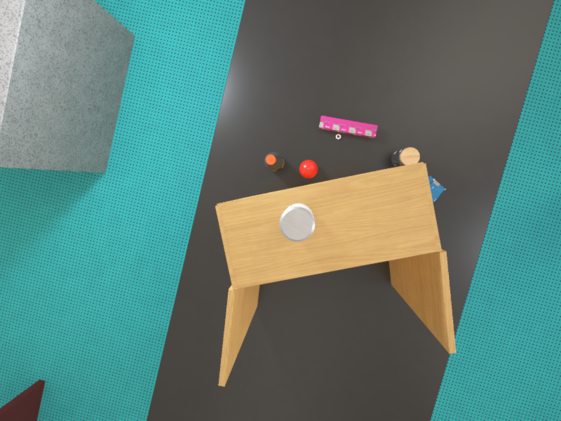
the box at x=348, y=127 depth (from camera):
1.41m.
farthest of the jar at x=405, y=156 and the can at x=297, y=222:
The jar.
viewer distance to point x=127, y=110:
2.25m.
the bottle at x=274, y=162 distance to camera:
1.24m.
